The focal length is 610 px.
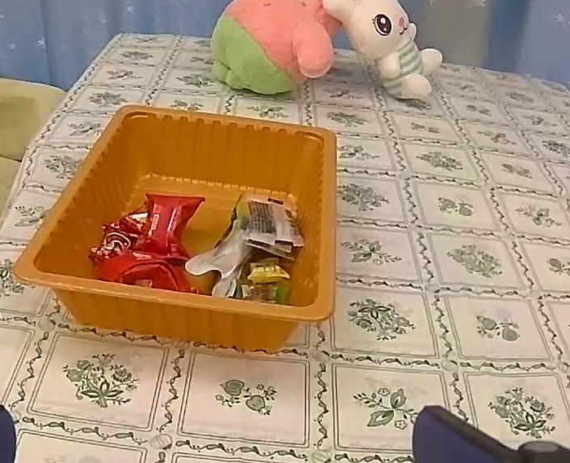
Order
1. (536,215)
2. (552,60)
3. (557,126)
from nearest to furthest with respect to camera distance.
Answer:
1. (536,215)
2. (557,126)
3. (552,60)

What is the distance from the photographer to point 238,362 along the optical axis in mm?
425

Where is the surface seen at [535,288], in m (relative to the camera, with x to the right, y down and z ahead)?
(0.234, 0.050, 0.531)

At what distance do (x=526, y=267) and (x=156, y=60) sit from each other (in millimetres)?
602

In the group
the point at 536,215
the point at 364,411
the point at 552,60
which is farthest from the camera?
the point at 552,60

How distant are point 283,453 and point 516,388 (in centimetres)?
19.1

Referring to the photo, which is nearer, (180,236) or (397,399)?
(397,399)

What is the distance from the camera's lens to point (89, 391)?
1.267 ft

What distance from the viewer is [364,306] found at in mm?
491

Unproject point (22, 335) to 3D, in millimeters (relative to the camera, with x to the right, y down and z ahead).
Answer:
(-193, 76, 416)

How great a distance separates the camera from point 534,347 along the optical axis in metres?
0.47

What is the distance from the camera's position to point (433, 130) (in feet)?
2.50

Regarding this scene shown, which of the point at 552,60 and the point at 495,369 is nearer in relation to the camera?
the point at 495,369

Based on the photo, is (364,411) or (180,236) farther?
(180,236)

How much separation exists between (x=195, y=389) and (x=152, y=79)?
20.97 inches

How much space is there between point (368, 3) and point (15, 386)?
644mm

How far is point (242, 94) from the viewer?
0.79 m

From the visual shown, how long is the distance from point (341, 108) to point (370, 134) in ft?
0.24

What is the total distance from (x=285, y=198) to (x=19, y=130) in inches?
33.96

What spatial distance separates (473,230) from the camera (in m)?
0.59

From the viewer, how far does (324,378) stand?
422 millimetres

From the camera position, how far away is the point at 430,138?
743mm

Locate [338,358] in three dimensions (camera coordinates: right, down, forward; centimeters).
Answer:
(4.0, 9.2, 44.0)
